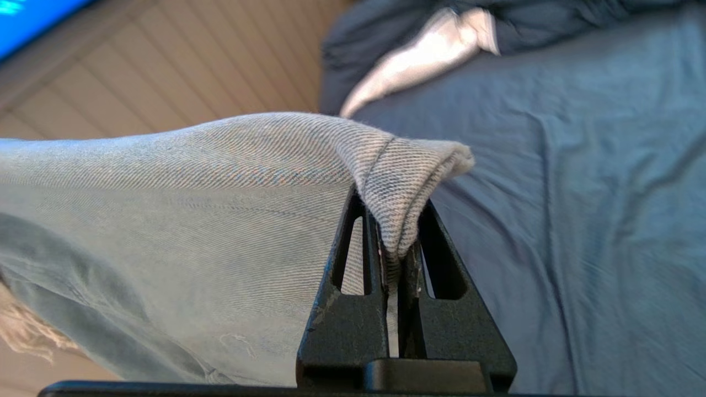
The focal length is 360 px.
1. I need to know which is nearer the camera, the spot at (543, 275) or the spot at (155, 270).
the spot at (155, 270)
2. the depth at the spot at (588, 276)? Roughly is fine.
55 centimetres
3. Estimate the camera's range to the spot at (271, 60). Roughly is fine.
175 centimetres
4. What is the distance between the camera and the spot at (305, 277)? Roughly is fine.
18 centimetres
